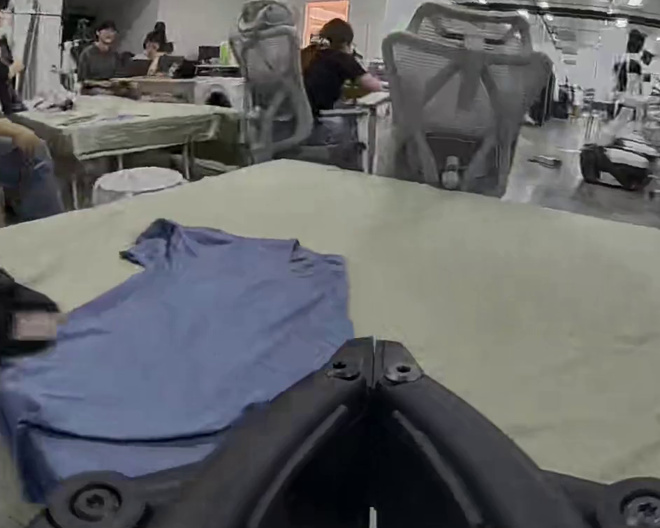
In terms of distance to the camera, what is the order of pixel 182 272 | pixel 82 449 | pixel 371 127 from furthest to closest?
1. pixel 371 127
2. pixel 182 272
3. pixel 82 449

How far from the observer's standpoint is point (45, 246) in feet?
2.221

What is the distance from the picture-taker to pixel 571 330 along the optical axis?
51.7cm

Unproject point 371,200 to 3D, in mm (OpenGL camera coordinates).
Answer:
(112, 173, -1067)

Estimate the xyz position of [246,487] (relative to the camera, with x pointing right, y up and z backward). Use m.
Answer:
(-0.016, -0.040, -0.065)

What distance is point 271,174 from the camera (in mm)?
1269

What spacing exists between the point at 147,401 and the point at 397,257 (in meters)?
0.507

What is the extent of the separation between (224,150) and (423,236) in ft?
5.909

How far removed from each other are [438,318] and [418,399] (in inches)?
19.71

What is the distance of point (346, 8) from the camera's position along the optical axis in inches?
241.75

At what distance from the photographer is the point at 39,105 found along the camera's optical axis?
5.953 ft

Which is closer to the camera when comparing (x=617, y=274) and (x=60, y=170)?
(x=617, y=274)

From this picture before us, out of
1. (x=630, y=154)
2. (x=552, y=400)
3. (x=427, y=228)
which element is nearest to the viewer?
(x=552, y=400)

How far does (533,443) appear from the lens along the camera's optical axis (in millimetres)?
353

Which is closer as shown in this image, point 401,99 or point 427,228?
point 427,228

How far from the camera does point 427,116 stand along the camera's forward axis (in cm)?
112.6

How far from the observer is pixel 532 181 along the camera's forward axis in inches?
125.39

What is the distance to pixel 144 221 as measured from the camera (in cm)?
84.2

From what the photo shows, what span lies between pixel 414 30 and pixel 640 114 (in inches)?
126.77

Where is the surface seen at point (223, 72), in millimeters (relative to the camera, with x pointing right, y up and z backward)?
(-844, 1402, -2704)

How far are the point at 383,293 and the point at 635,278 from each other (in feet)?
1.668

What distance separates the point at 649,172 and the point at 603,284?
3.297m

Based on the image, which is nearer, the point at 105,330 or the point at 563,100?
the point at 105,330
